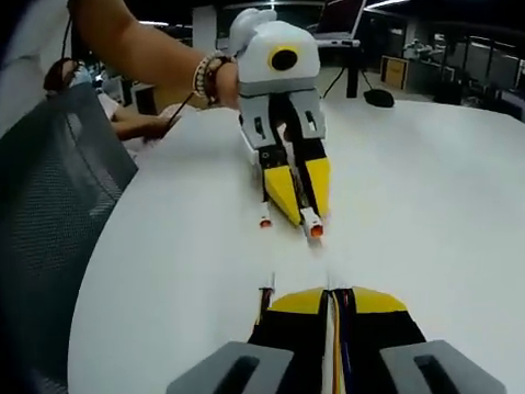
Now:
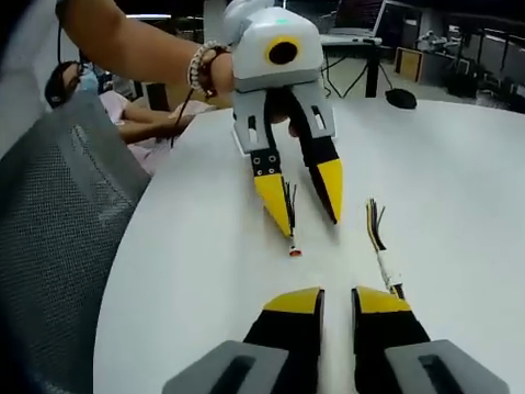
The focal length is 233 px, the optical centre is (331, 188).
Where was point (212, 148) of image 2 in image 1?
[196, 143]
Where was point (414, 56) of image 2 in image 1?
[400, 64]
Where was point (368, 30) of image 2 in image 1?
[347, 32]
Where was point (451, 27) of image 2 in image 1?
[436, 36]
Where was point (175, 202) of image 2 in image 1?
[160, 188]
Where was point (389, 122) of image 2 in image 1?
[367, 119]
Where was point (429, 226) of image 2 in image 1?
[401, 205]
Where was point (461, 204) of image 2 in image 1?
[435, 187]
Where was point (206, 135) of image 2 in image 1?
[192, 132]
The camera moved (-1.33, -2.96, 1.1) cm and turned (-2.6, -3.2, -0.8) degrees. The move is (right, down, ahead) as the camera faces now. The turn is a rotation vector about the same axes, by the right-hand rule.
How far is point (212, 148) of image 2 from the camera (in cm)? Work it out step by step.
Same point in image 1: (196, 143)
Lens distortion: too large to triangulate
Depth by eye: about 32.8 cm
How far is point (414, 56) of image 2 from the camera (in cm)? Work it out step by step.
Same point in image 1: (400, 64)
Lens distortion: too large to triangulate
Depth by eye: about 378.2 cm
